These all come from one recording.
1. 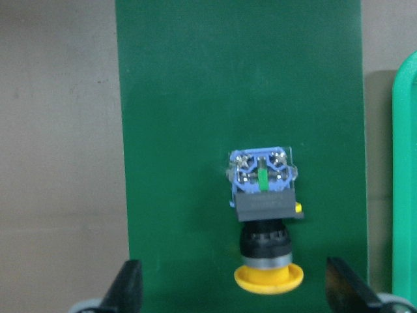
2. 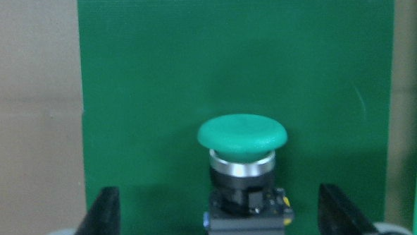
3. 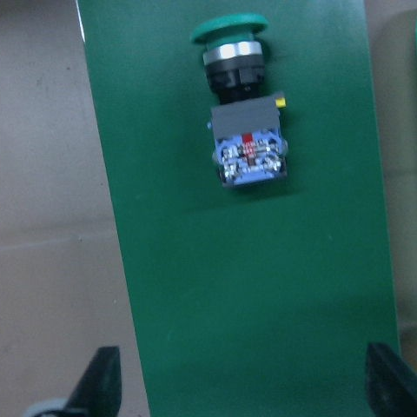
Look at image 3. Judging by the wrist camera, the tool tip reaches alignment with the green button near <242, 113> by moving up.
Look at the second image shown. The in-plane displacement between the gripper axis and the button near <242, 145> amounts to 1.0 cm to the right and 2.9 cm up.
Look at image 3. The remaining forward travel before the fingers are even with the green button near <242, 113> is 4.6 cm.
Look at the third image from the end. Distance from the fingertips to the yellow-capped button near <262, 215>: 3.2 cm.
